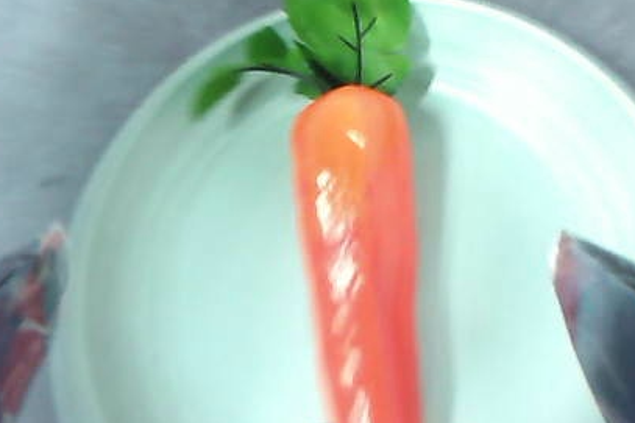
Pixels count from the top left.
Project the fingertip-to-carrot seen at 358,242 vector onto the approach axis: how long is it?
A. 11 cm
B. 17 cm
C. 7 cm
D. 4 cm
C.

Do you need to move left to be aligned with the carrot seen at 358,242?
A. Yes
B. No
B.

